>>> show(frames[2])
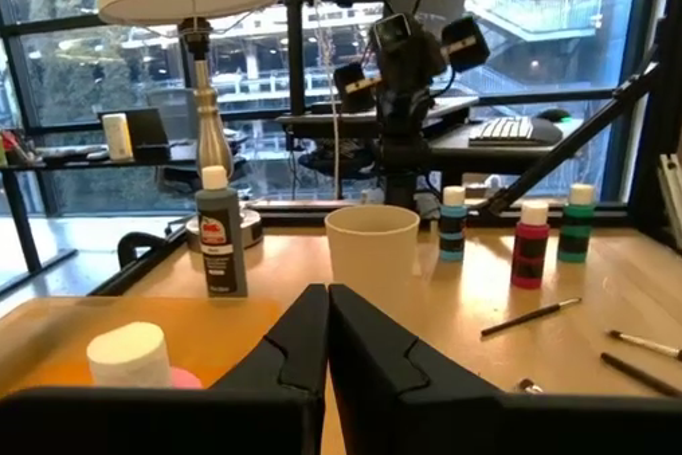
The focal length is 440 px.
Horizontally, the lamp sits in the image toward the left.
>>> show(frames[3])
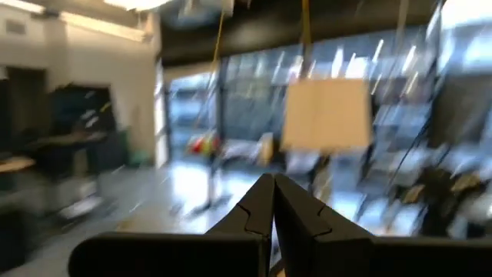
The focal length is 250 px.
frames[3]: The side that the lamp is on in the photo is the right.
